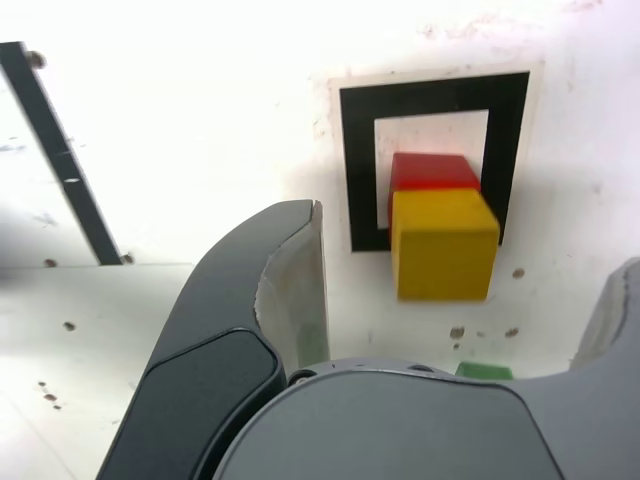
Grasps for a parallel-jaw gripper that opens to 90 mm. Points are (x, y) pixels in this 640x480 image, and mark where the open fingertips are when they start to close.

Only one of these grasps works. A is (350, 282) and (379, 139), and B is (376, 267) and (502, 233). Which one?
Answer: B

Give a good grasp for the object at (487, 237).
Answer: [[366, 238], [507, 211]]

